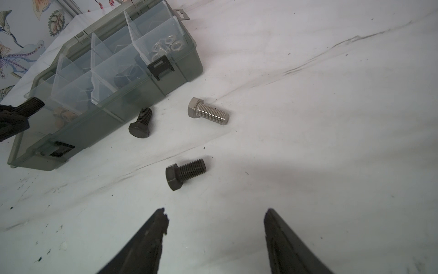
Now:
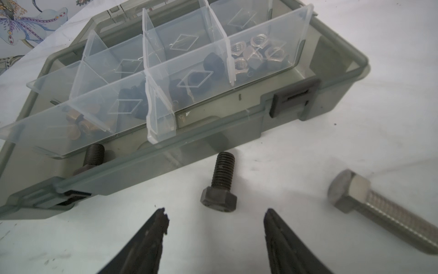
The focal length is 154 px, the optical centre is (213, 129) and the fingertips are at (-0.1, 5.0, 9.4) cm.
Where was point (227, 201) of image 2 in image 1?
[139, 126]
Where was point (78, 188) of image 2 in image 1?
[63, 138]
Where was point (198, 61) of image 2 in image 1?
[130, 60]
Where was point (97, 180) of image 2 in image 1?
[72, 131]
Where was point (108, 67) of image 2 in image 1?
[76, 76]
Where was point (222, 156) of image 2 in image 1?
[142, 109]
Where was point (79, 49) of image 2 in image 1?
[55, 68]
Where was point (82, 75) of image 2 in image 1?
[57, 83]
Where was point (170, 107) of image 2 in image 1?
[116, 91]
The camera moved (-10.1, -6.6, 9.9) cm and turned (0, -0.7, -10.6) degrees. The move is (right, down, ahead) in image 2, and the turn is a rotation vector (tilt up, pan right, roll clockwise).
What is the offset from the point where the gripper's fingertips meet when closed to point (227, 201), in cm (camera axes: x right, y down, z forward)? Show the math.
In image 1: (139, 126)
Lens distortion: small
With the camera's turn undone = (139, 126) rotated by (0, 0.7, 10.6) degrees = (143, 113)
Disparity in y = 113 - 201 = -88 px
Pixels from centre = 113 - 129 = -16 px
Depth = (focal length * move down - pixels from centre * move ahead) / disparity = (154 * (-6.6) - (-16) * 9.9) / (-88) = (-1016.4 - (-158.4)) / (-88) = -858 / (-88) = 9.8 cm
Right of the camera ≈ 0.9 cm
Down from the camera ≈ 4.3 cm
From the fingertips = (right, down, depth) - fingertips = (0.9, 4.3, 9.8) - (-0.1, 5.0, 9.4) = (1.0, -0.7, 0.4) cm
Would the fingertips close on that exact spot? maybe
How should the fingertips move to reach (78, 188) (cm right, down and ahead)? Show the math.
In image 1: (63, 138)
Lens distortion: small
With the camera's turn undone = (63, 138) rotated by (0, 0.7, 10.6) degrees = (68, 111)
Disparity in y = 111 - 188 = -77 px
Pixels from centre = 111 - 129 = -18 px
Depth = (focal length * move down - pixels from centre * move ahead) / disparity = (154 * (-6.6) - (-18) * 9.9) / (-77) = (-1016.4 - (-178.2)) / (-77) = -838.2 / (-77) = 10.9 cm
Right of the camera ≈ -9.5 cm
Down from the camera ≈ 3.9 cm
From the fingertips = (right, down, depth) - fingertips = (-9.5, 3.9, 10.9) - (-0.1, 5.0, 9.4) = (-9.4, -1.1, 1.5) cm
Would the fingertips close on that exact spot? no
